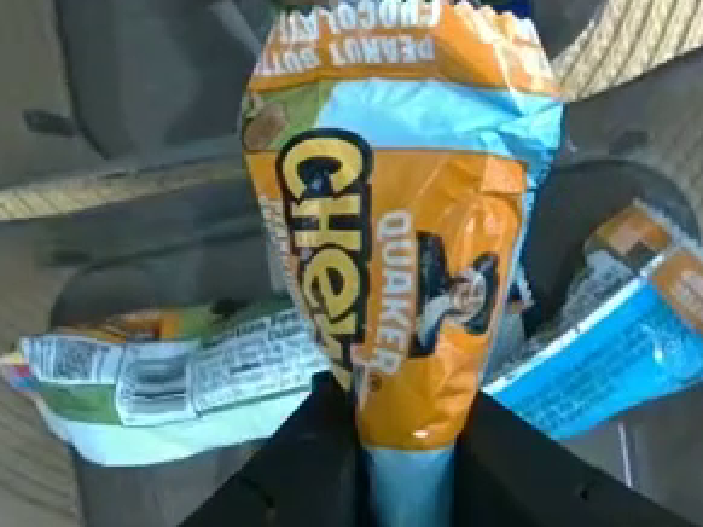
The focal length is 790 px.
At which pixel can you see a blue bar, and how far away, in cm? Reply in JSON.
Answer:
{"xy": [641, 322], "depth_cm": 17.0}

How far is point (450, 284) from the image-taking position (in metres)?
0.08

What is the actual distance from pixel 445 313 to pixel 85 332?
143 mm

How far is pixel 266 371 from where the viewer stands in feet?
0.58

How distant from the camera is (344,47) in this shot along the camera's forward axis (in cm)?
8.1

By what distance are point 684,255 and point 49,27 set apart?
173 millimetres

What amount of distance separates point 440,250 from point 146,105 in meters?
0.16

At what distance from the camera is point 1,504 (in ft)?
0.73

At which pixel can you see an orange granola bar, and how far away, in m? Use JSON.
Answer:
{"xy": [399, 264], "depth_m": 0.079}

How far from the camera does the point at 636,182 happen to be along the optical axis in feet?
0.65

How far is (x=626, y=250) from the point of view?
179 mm

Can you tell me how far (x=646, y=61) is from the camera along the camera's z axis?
199mm

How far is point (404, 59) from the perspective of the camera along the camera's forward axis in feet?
0.26

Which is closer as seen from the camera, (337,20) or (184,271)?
(337,20)

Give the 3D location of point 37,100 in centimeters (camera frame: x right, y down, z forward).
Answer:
(-8.8, -4.5, 21.8)

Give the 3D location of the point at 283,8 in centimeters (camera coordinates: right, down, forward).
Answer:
(-1.6, -6.0, 18.6)

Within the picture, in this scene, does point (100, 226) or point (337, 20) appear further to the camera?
point (100, 226)

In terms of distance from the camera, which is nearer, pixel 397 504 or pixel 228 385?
pixel 397 504

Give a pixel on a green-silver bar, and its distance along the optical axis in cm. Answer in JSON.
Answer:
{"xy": [158, 363], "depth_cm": 18.8}

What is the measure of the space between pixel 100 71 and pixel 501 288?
0.17 meters
